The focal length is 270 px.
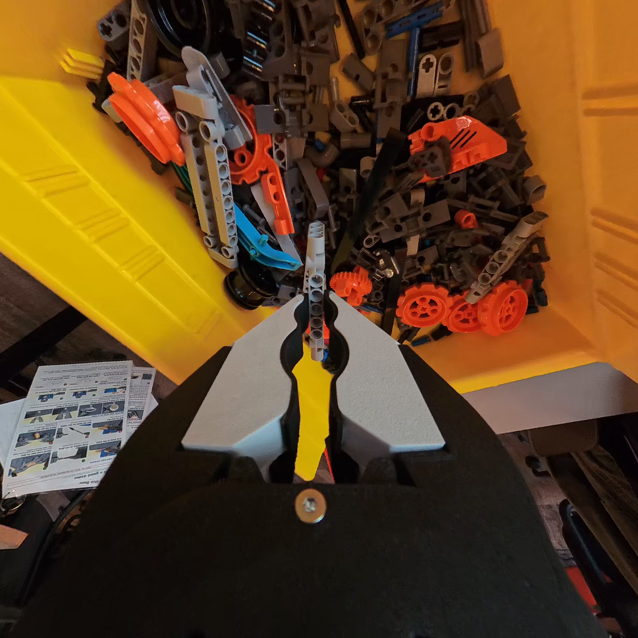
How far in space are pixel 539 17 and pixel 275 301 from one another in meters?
0.186

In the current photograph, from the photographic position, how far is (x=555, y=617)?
39mm

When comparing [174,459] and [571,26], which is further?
[571,26]

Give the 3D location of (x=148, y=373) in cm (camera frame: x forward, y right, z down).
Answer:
(110.6, -70.4, 22.4)

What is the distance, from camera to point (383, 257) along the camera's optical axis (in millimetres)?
167

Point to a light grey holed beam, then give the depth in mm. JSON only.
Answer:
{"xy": [315, 272], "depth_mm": 137}

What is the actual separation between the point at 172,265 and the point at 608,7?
195 mm

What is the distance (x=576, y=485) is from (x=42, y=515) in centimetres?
191.3

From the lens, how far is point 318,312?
5.45 inches

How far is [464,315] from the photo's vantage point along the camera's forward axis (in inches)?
7.88

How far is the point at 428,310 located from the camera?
0.195m

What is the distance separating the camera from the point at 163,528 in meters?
0.047

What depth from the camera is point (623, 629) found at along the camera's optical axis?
0.932 m

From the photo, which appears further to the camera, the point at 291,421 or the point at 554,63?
the point at 554,63

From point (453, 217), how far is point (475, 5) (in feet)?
0.286

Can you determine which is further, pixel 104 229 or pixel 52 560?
pixel 52 560

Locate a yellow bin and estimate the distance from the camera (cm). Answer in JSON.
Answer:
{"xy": [114, 221], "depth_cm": 13.6}

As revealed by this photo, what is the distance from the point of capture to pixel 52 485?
783mm

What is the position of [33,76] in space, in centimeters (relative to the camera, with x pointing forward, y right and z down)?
(12.3, -13.2, -11.2)
